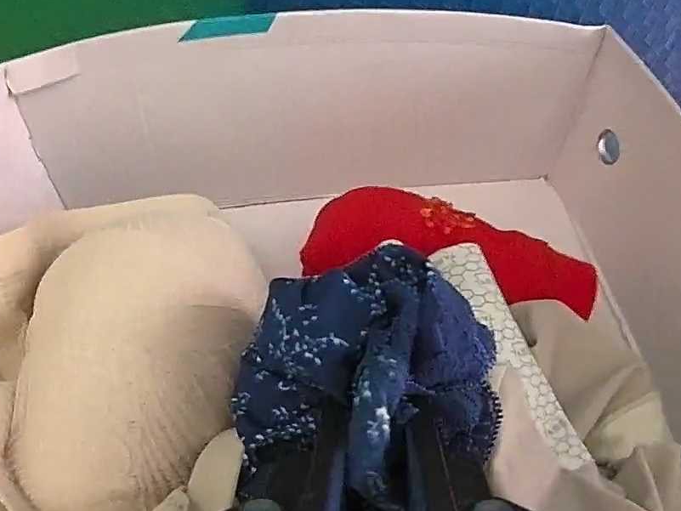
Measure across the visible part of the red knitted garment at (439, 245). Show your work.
Actual span ≈ 12.2 cm
Opposite edges: (314, 225), (593, 270)
Span in pixels = √((593 − 314)² + (270 − 225)²) = 283 px
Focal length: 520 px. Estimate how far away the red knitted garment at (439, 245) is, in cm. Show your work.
Depth = focal length × actual span / span in pixels = 520 × 12.2 / 283 = 22.4 cm
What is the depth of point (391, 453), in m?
0.098
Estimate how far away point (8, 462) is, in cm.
10.2
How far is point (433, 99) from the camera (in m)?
0.240
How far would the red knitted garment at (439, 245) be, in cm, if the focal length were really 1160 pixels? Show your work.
Depth = focal length × actual span / span in pixels = 1160 × 12.2 / 283 = 50.0 cm
